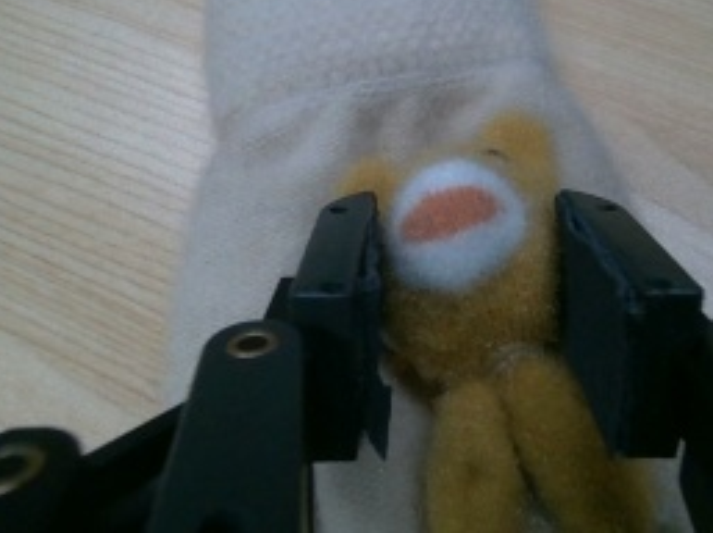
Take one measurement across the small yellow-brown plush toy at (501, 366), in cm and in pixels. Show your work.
Real size: about 5.2 cm
Opposite edges: (447, 151), (534, 493)
Size in pixels = sqrt((534 - 447)^2 + (493 - 151)^2) = 353 px
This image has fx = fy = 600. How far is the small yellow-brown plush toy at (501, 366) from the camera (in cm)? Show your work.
Distance from the camera = focal length * real size / size in pixels = 600 * 5.2 / 353 = 8.8 cm
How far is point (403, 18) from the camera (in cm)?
14.0
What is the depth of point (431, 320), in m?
0.09
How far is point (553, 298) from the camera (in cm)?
9.0
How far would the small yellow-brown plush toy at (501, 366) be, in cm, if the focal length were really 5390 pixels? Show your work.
Distance from the camera = focal length * real size / size in pixels = 5390 * 5.2 / 353 = 79.4 cm
